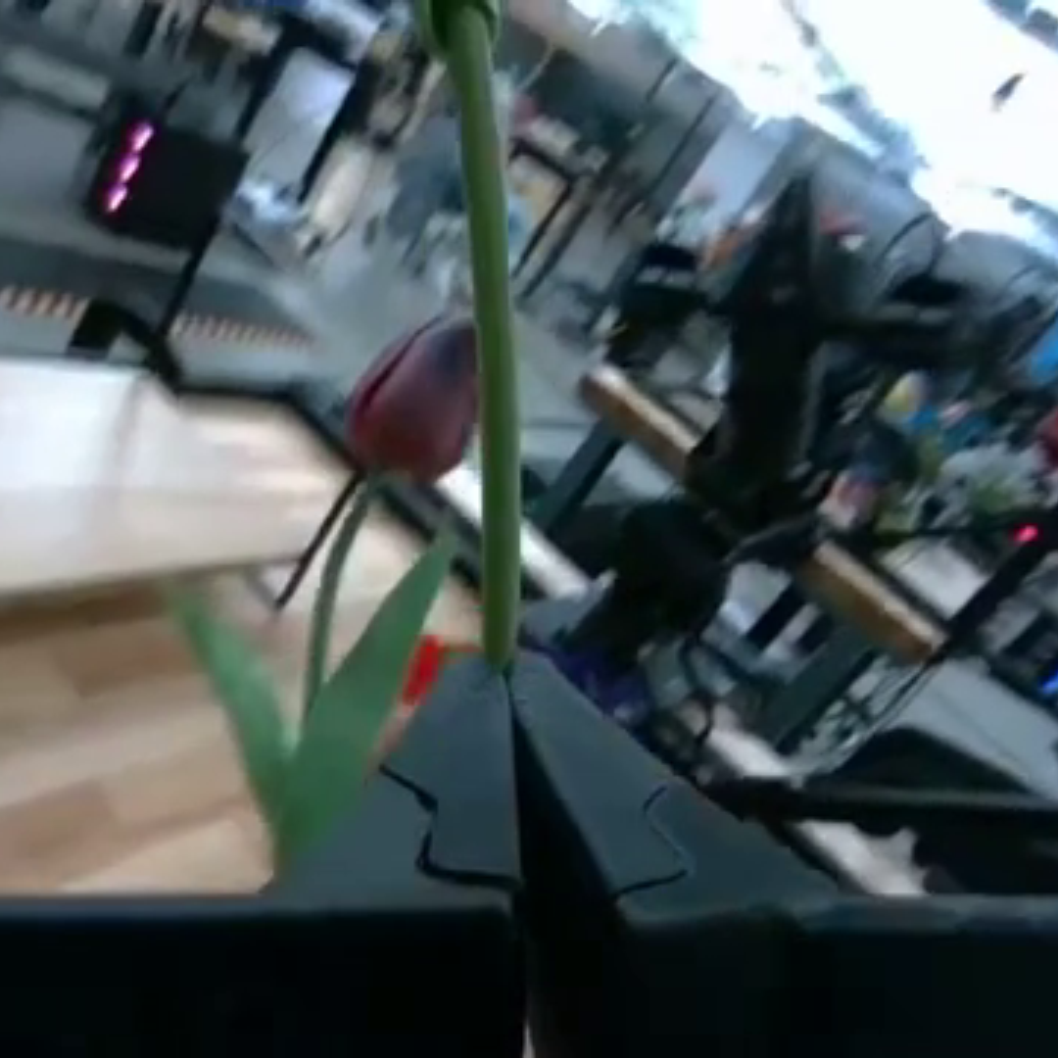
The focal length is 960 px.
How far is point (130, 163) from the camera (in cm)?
345.7
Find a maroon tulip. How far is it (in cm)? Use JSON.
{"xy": [418, 386], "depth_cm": 23.9}
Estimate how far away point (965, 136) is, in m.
4.246
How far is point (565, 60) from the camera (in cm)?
466.7
